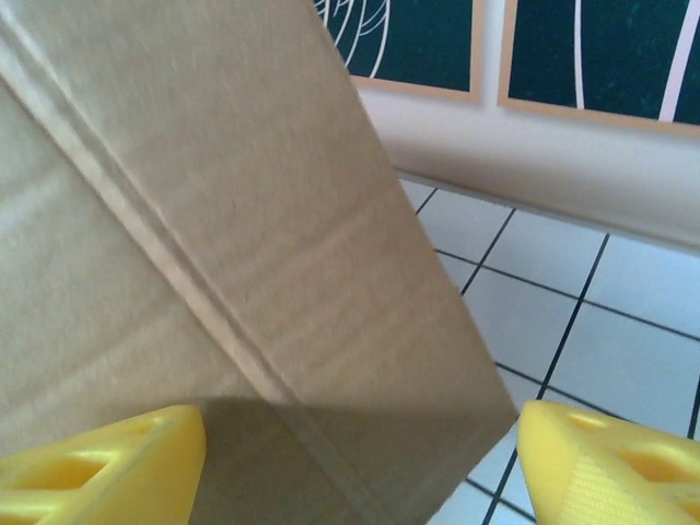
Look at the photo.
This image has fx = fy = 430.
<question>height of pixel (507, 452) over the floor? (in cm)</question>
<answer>0.0 centimeters</answer>
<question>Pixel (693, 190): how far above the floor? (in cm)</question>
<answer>5.0 centimeters</answer>
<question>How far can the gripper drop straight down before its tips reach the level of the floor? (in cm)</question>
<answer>25.8 centimeters</answer>
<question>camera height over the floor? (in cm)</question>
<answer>34.9 centimeters</answer>
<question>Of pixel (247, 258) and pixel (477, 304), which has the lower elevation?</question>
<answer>Pixel (477, 304)</answer>
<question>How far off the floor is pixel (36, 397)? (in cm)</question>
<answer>28.4 centimeters</answer>
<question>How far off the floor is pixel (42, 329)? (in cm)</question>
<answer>29.3 centimeters</answer>
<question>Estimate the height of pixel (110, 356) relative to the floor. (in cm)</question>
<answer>28.4 centimeters</answer>
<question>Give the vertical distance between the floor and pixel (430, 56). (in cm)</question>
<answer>14.8 centimeters</answer>
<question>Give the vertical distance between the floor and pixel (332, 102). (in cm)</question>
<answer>30.7 centimeters</answer>
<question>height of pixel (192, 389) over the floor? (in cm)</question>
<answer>27.1 centimeters</answer>
